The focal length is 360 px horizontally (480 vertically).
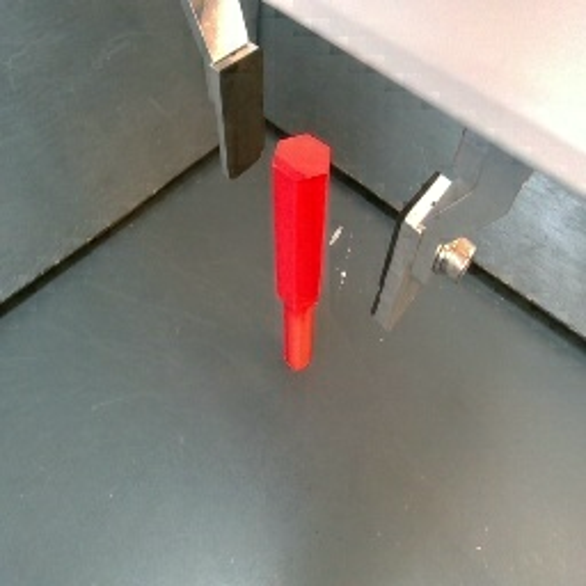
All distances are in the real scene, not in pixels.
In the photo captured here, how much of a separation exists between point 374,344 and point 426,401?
0.037 m

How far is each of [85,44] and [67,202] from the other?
0.082 m

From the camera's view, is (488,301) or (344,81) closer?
(488,301)

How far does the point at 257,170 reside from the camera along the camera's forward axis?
0.293 metres

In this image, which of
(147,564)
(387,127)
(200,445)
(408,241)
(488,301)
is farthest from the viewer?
(387,127)

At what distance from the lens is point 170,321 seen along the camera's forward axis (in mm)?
219

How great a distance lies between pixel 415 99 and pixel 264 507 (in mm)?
222

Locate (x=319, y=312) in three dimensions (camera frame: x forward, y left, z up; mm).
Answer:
(223, -21, -8)

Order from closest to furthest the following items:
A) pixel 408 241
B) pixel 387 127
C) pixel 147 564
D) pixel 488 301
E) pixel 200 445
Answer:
pixel 408 241, pixel 147 564, pixel 200 445, pixel 488 301, pixel 387 127

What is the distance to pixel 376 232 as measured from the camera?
258 millimetres

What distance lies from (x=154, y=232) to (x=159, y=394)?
0.331 feet

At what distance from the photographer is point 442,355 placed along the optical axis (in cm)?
20.7

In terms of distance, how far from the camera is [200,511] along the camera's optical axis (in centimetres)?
16.6

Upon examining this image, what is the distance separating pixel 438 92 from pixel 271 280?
0.557ft

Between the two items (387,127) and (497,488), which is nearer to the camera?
(497,488)

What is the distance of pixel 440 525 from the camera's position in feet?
0.536

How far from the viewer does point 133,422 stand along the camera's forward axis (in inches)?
7.38

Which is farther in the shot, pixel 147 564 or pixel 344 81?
pixel 344 81

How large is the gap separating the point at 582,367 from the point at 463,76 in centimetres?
20.1

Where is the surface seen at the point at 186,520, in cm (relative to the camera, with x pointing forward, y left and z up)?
(16.4, 4.6, -7.8)

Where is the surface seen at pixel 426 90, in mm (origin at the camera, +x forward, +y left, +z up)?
(73, -29, 32)

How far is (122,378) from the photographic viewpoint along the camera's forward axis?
200 mm

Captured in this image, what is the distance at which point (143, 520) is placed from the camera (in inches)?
6.45
